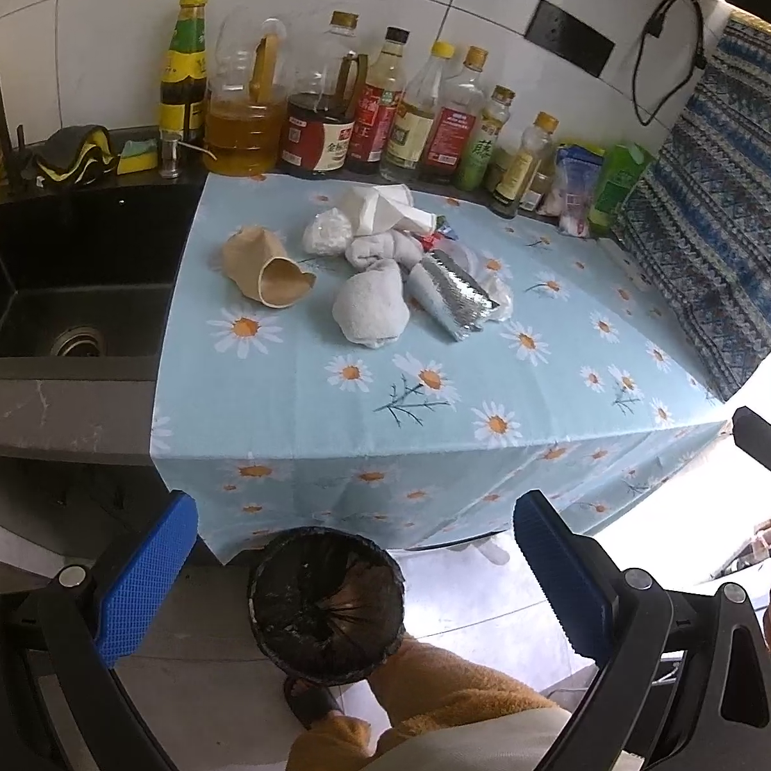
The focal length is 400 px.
Query: Scanning sideways across the image, starting from which edge, left or right, would the crushed brown paper cup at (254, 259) turn up sooner?
A) right B) left
Result: B
Query: Suppose I flip the picture like a mirror. Where does the crushed brown paper cup land relative to the silver foil wrapper: left or right?
A) left B) right
Result: B
